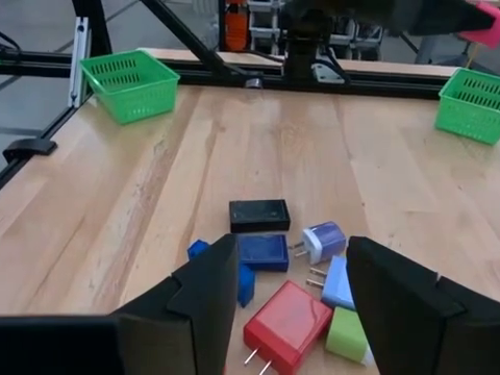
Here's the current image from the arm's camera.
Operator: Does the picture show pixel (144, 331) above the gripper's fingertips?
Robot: No.
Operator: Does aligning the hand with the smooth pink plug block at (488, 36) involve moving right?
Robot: Yes.
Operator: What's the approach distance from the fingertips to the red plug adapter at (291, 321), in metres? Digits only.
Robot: 0.103
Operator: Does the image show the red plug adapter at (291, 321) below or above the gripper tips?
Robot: Below.
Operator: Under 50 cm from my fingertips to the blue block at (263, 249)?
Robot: Yes.
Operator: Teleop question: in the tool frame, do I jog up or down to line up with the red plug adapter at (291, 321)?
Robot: down
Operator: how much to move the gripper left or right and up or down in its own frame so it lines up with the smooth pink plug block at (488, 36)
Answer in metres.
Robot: right: 0.228 and up: 0.083
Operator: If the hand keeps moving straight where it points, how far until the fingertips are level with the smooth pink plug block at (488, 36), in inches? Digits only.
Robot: 11.3
